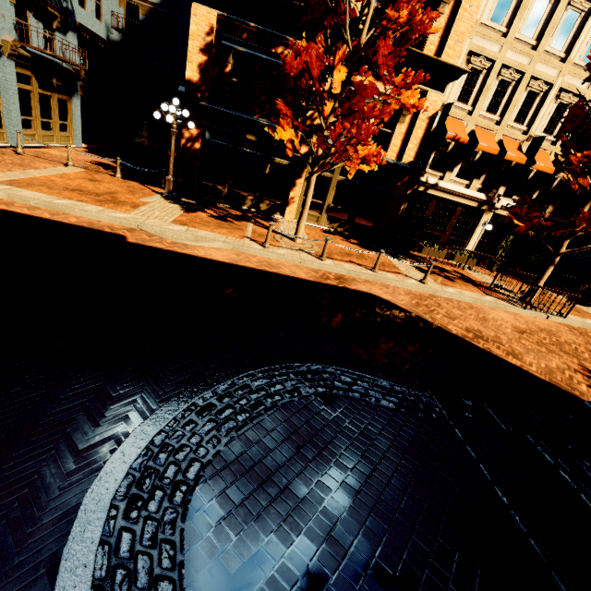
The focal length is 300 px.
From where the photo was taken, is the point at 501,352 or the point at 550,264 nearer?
the point at 501,352

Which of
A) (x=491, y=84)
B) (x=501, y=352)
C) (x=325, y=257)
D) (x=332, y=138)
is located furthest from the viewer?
(x=491, y=84)

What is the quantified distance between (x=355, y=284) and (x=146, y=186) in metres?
10.7

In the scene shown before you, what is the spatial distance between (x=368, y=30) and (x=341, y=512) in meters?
12.2

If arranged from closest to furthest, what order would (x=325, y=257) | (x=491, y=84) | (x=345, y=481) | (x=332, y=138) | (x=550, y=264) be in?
(x=345, y=481) → (x=332, y=138) → (x=325, y=257) → (x=550, y=264) → (x=491, y=84)

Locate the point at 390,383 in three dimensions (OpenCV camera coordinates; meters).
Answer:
(1.60, 1.49, 4.98)

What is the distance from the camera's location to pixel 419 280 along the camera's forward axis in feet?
36.4

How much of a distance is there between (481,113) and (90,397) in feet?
60.7

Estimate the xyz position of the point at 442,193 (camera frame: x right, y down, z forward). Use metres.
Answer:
(7.76, -5.37, 15.56)

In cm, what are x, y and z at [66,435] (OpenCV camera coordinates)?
(-234, 142, 301)

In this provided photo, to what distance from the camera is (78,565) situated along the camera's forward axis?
7.06 ft

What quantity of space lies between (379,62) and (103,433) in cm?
955

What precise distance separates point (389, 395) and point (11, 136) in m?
19.3

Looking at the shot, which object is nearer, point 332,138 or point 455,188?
point 332,138

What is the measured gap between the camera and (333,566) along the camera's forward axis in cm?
251

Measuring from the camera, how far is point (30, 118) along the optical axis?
14703mm

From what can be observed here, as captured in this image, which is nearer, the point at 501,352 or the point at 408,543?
the point at 408,543

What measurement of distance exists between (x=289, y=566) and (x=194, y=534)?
0.85 metres

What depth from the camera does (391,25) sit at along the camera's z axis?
23.7 feet

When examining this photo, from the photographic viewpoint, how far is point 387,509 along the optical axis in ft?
10.0

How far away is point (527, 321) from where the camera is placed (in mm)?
10656

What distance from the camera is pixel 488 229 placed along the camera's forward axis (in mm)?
16172

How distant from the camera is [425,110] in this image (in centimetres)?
843
